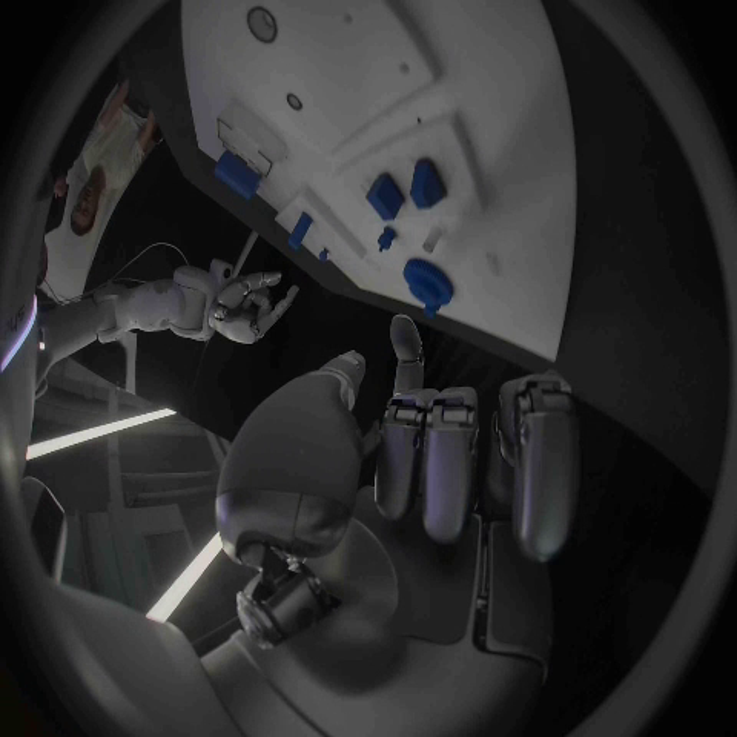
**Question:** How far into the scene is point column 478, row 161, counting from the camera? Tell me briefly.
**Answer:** 8.3 centimeters or so.

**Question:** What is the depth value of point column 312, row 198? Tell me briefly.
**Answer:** Approximately 20.6 centimeters.

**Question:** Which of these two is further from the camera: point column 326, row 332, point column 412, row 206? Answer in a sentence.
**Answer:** I'd go with point column 326, row 332.

